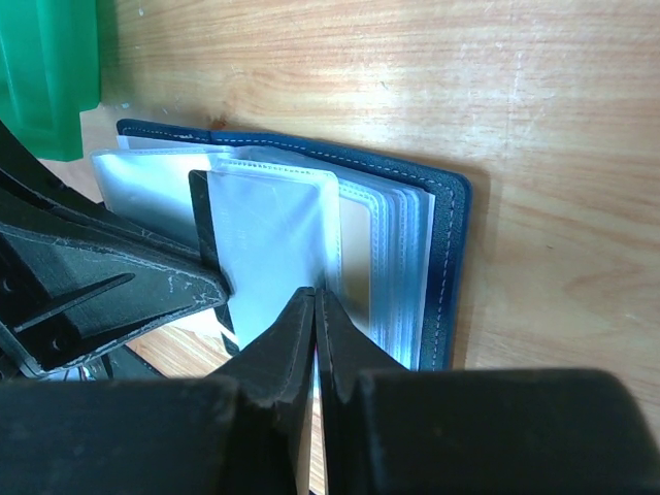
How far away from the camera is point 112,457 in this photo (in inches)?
1.18

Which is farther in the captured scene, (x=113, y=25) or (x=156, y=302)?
(x=113, y=25)

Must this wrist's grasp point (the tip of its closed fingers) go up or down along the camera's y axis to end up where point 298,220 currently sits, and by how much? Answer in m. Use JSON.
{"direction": "up", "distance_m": 0.026}

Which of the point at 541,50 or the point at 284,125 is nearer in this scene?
the point at 541,50

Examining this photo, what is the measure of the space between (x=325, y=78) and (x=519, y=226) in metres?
0.070

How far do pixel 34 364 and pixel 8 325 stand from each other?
0.062 ft

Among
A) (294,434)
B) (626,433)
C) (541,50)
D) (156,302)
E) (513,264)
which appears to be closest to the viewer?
(626,433)

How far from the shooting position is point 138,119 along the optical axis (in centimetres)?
21.7

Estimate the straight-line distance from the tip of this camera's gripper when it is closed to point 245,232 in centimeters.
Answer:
3.2

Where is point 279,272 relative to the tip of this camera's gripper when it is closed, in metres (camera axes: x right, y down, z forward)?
(-0.009, -0.008, 0.009)

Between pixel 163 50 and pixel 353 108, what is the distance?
10.1 cm

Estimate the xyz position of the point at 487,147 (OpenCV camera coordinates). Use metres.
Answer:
(0.039, -0.025, 0.109)

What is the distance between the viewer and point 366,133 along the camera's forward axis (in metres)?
0.131

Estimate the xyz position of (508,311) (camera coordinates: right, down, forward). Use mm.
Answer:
(50, 18, 124)

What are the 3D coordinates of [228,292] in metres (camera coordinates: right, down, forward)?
(-0.040, 0.018, 0.175)

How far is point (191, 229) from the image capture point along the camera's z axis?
0.171 meters

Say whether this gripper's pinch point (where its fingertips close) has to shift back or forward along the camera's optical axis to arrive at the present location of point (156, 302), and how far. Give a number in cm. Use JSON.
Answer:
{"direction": "forward", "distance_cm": 2.4}

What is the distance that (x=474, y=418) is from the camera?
0.104 ft

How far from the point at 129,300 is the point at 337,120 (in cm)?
10.8

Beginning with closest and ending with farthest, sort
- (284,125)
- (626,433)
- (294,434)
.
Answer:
1. (626,433)
2. (294,434)
3. (284,125)

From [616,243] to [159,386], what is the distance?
0.102m

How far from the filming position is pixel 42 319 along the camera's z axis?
16.6 centimetres

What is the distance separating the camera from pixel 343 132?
0.137 metres

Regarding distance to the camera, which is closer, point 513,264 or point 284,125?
point 513,264

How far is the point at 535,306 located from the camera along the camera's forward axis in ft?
0.385

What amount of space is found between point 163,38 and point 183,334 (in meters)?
0.184

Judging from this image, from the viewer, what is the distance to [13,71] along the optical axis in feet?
0.605
